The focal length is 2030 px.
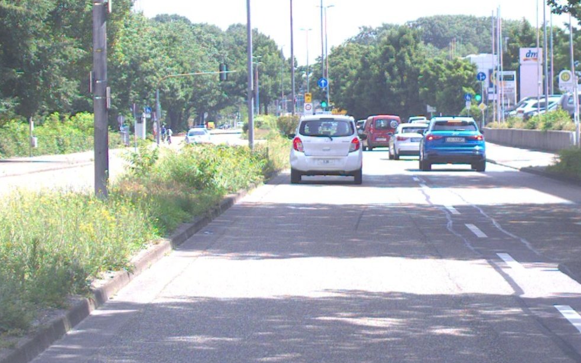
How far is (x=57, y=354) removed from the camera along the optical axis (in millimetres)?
12612

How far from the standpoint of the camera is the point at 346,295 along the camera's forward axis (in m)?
18.0

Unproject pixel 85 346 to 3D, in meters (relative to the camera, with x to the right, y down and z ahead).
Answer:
(-1.37, 1.10, 13.69)

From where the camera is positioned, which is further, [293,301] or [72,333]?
[293,301]

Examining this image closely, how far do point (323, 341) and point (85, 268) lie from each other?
9.67 feet

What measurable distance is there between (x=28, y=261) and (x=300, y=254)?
8.92m

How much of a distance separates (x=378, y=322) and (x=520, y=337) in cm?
129

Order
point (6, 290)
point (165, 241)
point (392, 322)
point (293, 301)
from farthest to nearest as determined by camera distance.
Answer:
point (165, 241) → point (293, 301) → point (392, 322) → point (6, 290)

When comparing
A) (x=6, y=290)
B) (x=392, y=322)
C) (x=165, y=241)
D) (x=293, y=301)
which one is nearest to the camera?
(x=6, y=290)

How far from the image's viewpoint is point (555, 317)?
1641 cm

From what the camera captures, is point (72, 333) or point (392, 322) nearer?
point (72, 333)

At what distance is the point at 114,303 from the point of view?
616 inches

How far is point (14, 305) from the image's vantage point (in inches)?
508

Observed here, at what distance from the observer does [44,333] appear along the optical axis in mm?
12867

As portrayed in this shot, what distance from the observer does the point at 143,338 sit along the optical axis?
46.9 ft

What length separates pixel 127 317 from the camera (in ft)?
51.6

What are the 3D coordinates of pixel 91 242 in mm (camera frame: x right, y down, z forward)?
(-1775, 539, 18203)

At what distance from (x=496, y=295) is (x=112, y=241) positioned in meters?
3.47

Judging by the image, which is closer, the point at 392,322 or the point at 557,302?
the point at 392,322

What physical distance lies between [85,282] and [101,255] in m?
2.02

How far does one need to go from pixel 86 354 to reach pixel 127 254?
14.0 ft

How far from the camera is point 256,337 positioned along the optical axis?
14.4m

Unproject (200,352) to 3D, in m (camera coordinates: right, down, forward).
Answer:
(-0.60, 1.12, 13.50)
